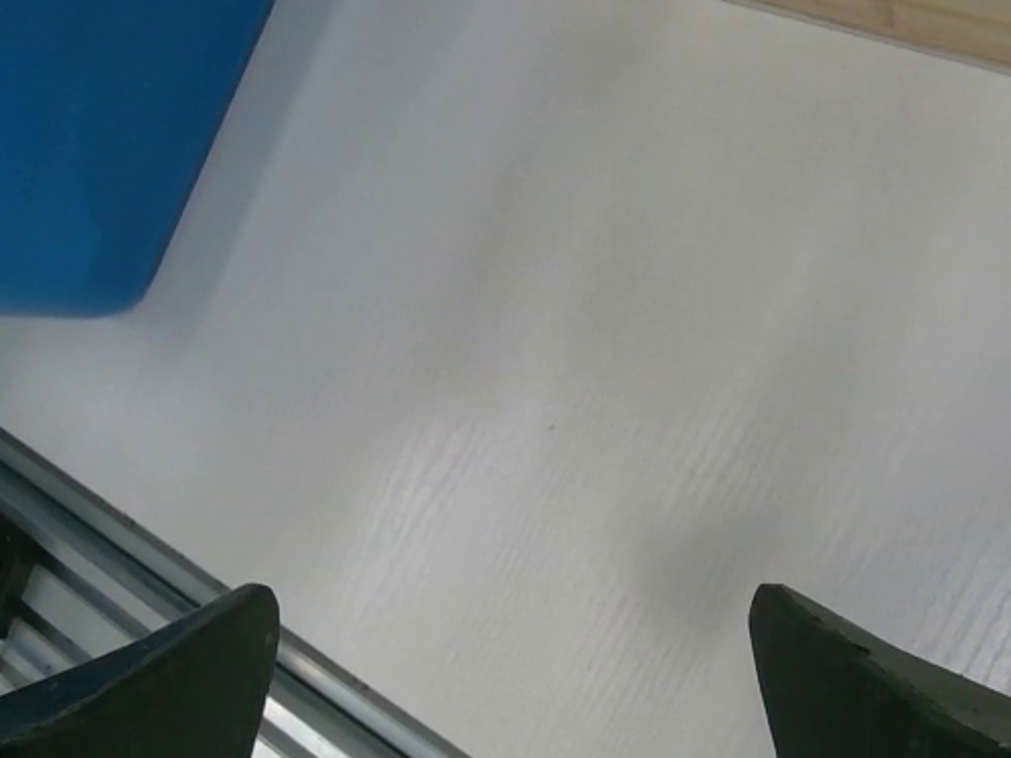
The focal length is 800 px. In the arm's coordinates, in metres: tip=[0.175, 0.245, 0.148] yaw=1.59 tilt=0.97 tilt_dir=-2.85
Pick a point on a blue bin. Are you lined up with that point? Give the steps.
Blue bin: pixel (53, 130)
Where the gripper would land if lowered straight down: (659, 570)
Error right in the picture ≈ -0.195 m
Error up in the picture ≈ 0.151 m
Picture right, in the arm's axes = (cos(yaw), sin(yaw)) = (cos(1.59), sin(1.59)) = (-0.019, 1.000)
Picture up, in the arm's axes = (-sin(yaw), cos(yaw)) = (-1.000, -0.019)
Move = error right · picture right + error up · picture up = -0.195 · (-0.019, 1.000) + 0.151 · (-1.000, -0.019) = (-0.147, -0.198) m
Goal = tip + move = (0.175, 0.245) + (-0.147, -0.198) = (0.028, 0.047) m
Distance to move = √((-0.147)² + (-0.198)²) = 0.247 m
Lined up (within 0.02 m)? 0.247 ≥ 0.02, so no
